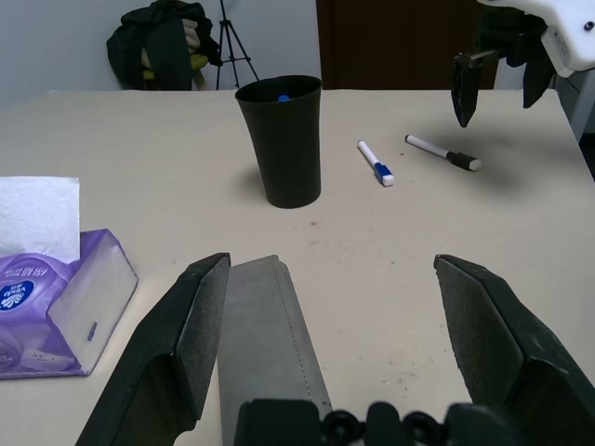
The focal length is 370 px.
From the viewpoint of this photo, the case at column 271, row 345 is 21.4 centimeters away.
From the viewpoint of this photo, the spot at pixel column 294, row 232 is 34.5 centimeters away.
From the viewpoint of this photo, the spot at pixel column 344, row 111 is 59.4 centimeters away.
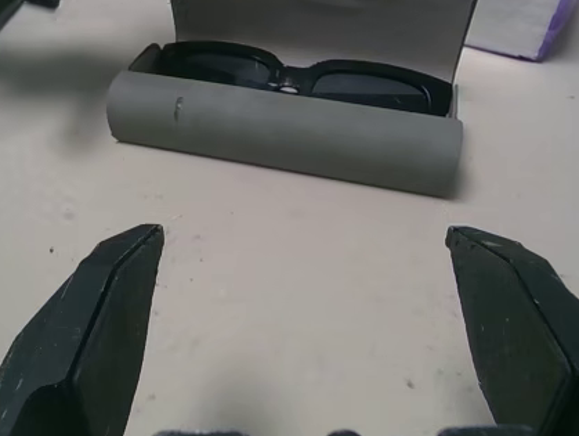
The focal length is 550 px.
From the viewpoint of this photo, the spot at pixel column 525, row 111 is 27.5 centimeters away.
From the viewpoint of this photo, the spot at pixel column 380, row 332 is 17.9 centimeters away.
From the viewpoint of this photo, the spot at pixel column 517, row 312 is 9.5 centimeters away.
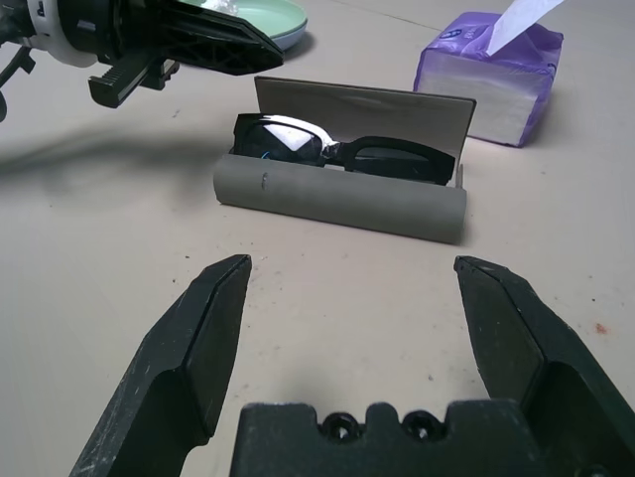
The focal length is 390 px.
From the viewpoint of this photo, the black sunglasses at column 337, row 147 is 25.0 centimeters away.
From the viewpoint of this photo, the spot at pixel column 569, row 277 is 20.7 centimeters away.
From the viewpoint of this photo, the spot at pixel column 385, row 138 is 24.4 centimeters away.
